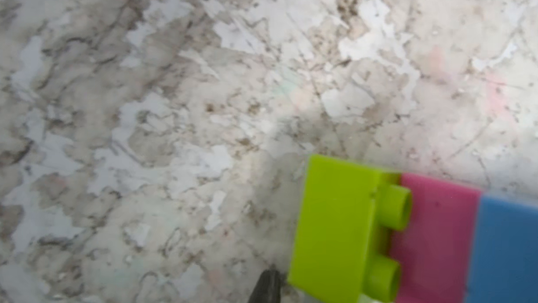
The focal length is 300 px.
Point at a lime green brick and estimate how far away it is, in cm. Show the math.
Position in the image: (358, 204)
Edges: (297, 229), (387, 246)
Size in pixels = sqrt((387 - 297)^2 + (246 - 229)^2) = 92 px
Actual size: about 2.2 cm
Depth = focal length * actual size / size in pixels = 300 * 2.2 / 92 = 7.2 cm
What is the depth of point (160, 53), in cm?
9.8
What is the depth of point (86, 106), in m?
0.10
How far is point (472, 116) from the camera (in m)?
0.11
